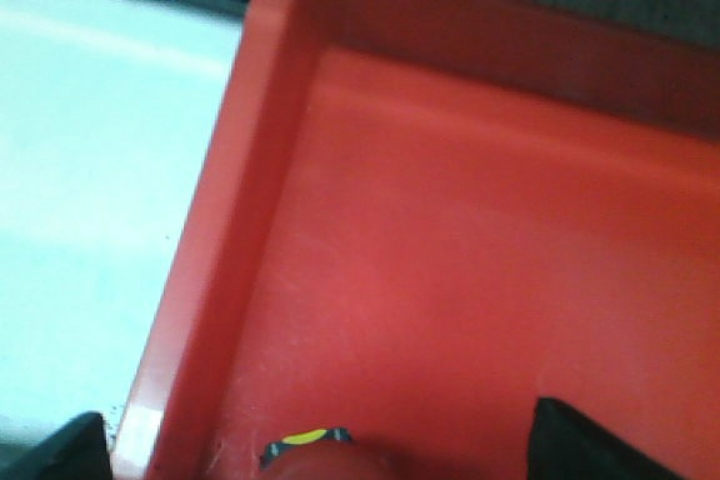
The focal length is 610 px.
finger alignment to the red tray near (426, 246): Right 1.5 in and up 0.2 in
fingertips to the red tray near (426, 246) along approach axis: 4.7 in
